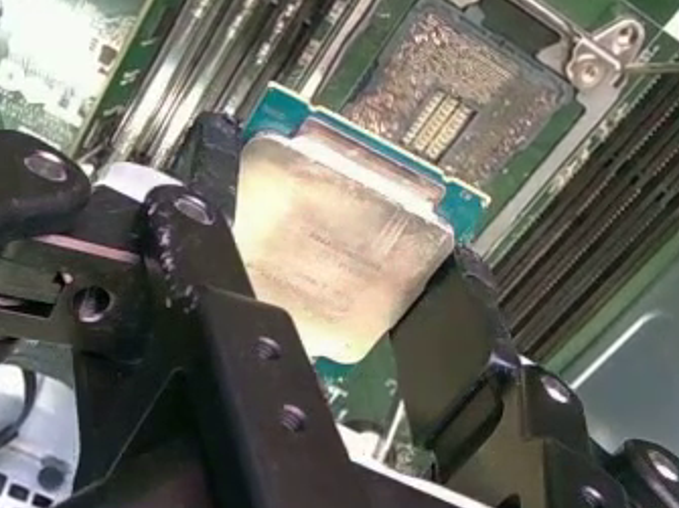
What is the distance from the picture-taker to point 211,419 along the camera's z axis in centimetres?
7.6

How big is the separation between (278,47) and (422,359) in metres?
0.108

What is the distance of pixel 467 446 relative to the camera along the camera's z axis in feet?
0.395

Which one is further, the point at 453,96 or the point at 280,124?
the point at 453,96

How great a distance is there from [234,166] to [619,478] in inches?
2.86

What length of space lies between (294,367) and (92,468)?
31 mm

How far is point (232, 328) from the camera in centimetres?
8.5

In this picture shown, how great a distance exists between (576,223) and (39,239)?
187mm

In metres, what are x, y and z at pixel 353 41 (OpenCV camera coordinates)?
(0.004, -0.057, 0.216)

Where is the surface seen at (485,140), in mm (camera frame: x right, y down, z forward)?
(41, -32, 231)

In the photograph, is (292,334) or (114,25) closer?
(292,334)

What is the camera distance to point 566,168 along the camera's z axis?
240 mm

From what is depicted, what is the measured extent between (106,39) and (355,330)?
4.48 inches

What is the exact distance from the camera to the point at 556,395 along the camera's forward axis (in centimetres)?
12.1

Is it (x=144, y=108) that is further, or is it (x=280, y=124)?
(x=144, y=108)

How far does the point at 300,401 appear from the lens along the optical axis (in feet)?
0.263

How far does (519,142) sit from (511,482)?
0.481ft

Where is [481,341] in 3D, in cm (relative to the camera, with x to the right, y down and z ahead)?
(2.2, 1.4, 13.0)

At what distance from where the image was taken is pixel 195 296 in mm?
89

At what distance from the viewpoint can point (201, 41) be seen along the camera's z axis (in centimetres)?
21.2

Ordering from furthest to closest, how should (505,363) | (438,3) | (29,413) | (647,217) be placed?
(29,413), (647,217), (438,3), (505,363)

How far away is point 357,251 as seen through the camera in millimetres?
146

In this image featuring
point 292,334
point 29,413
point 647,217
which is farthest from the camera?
point 29,413
